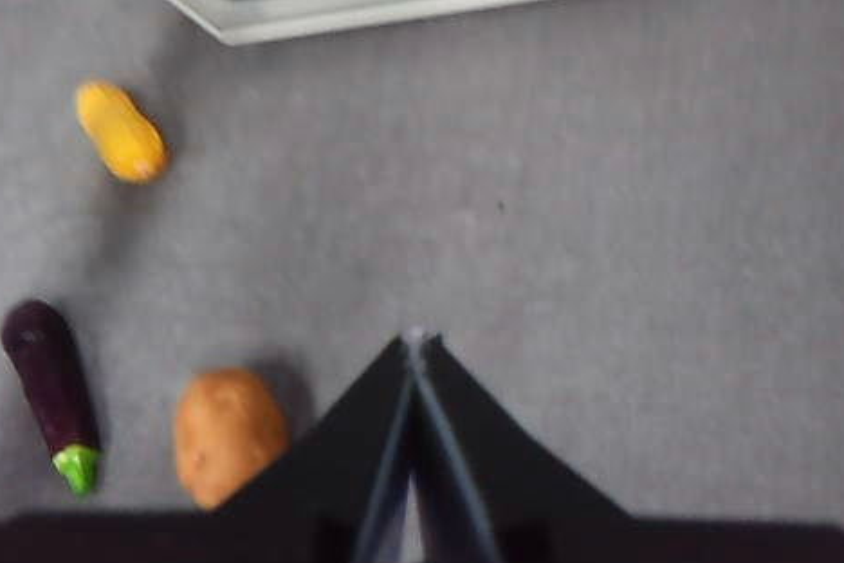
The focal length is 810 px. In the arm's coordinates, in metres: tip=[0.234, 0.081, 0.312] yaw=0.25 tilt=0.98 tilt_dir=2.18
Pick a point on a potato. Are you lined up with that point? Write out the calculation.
Potato: at (229, 421)
Spot straight below the gripper: (728, 555)
Offset right in the image ≈ -0.253 m
Offset up in the image ≈ 0.077 m
Image right, in the arm's axes = (cos(yaw), sin(yaw)) = (cos(0.25), sin(0.25)) = (0.969, 0.247)
Image up, in the arm's axes = (-sin(yaw), cos(yaw)) = (-0.247, 0.969)
Move = offset right × image right + offset up × image up = -0.253 × (0.969, 0.247) + 0.077 × (-0.247, 0.969) = (-0.264, 0.012) m
New position = tip + move = (0.234, 0.081) + (-0.264, 0.012) = (-0.030, 0.093) m
Distance to move = √((-0.264)² + 0.012²) = 0.264 m
Lined up (within 0.02 m)? 0.264 ≥ 0.02, so no
